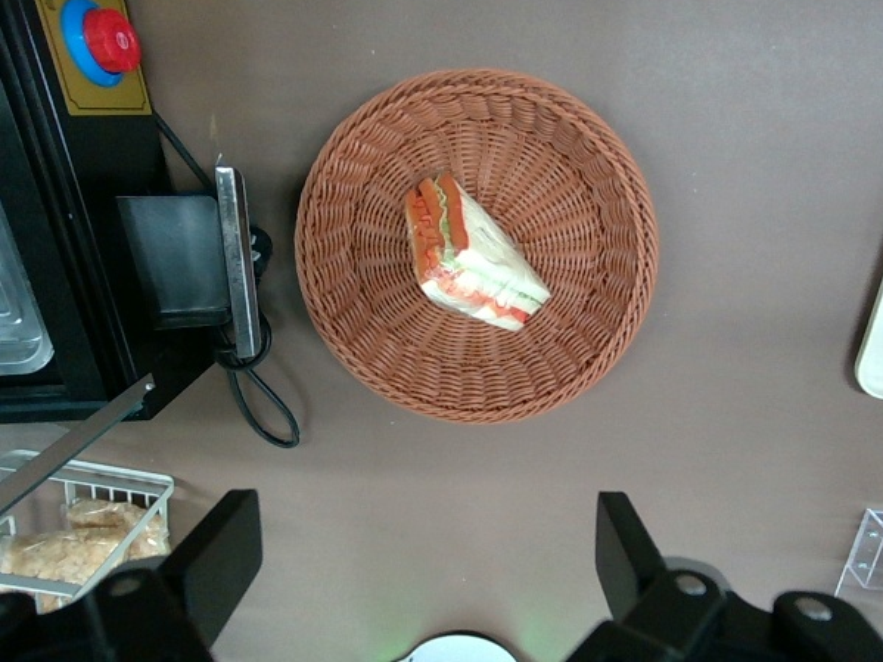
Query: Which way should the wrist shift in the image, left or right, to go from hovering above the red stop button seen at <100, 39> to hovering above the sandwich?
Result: right
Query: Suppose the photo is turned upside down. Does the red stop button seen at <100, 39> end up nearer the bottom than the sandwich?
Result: yes
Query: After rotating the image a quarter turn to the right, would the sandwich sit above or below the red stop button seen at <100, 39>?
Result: below
